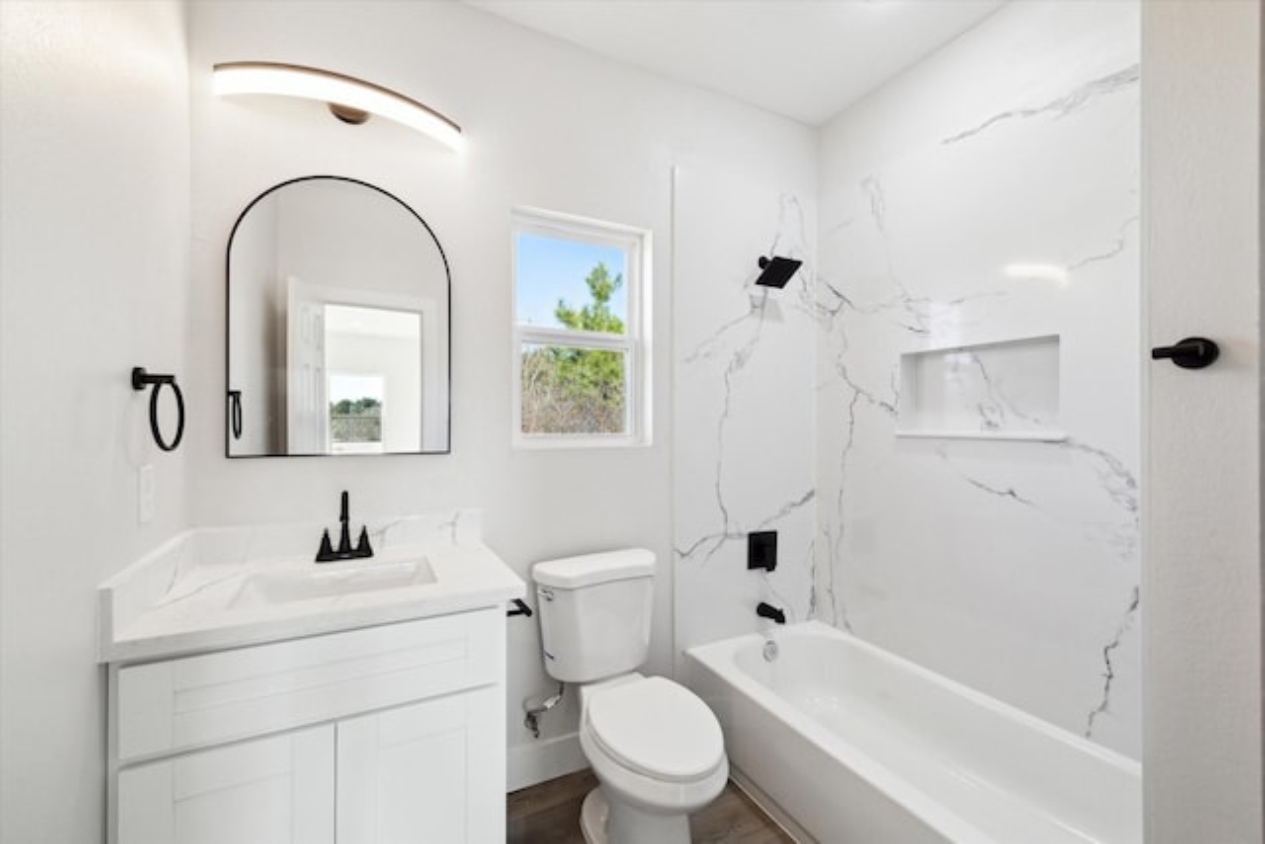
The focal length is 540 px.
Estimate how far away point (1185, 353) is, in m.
0.77
